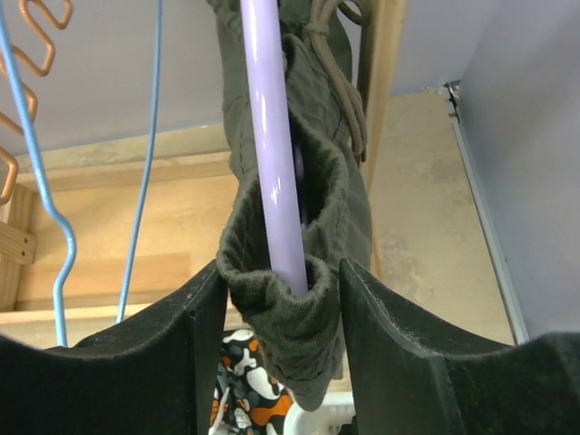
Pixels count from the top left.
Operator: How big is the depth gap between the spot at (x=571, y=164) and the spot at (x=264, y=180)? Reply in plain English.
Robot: The spot at (x=571, y=164) is 0.303 m farther back.
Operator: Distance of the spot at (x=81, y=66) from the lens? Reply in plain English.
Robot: I'd say 0.523 m.
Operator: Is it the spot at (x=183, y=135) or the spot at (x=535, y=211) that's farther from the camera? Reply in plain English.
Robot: The spot at (x=183, y=135) lies farther out.
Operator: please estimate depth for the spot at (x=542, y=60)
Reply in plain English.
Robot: Roughly 0.457 m from the viewpoint.
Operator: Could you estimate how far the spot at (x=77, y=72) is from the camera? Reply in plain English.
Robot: Roughly 0.531 m from the viewpoint.
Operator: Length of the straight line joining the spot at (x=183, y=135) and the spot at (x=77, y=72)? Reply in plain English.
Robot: 0.189 m
